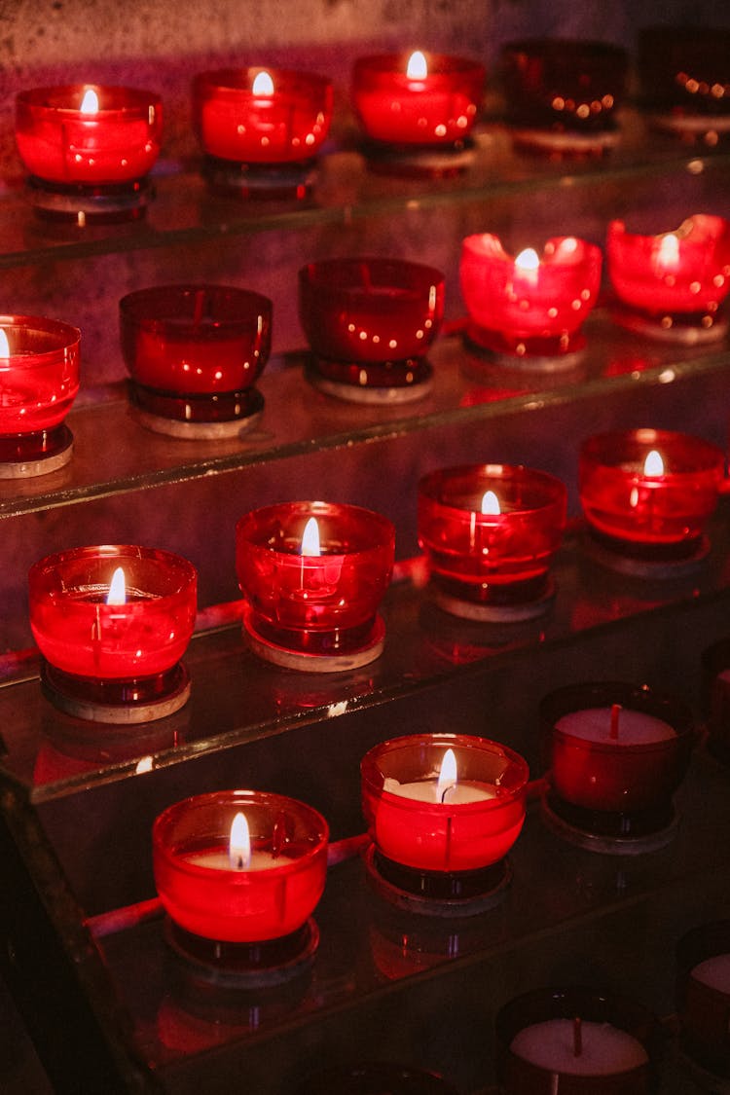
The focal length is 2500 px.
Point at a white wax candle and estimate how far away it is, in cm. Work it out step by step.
Pixel: (592, 1056)
Endpoints: (512, 1042), (647, 1056)
Apparent span = sqrt((647 - 512)^2 + (1056 - 1042)^2) = 136 px
Real span ≈ 5.3 cm
Depth = focal length * real span / apparent span = 2500 * 5.3 / 136 = 97.4 cm
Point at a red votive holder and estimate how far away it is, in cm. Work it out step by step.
Pixel: (242, 878)
Endpoints: (211, 793), (281, 972)
Apparent span = sqrt((281 - 211)^2 + (972 - 793)^2) = 192 px
Real span ≈ 6.9 cm
Depth = focal length * real span / apparent span = 2500 * 6.9 / 192 = 89.8 cm
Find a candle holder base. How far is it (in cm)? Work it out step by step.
Pixel: (245, 957)
Endpoints: (172, 949), (313, 958)
Apparent span = sqrt((313 - 172)^2 + (958 - 949)^2) = 141 px
Real span ≈ 5.1 cm
Depth = focal length * real span / apparent span = 2500 * 5.1 / 141 = 90.4 cm
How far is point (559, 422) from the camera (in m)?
1.081
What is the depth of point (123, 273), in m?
0.946
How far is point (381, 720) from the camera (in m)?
1.052
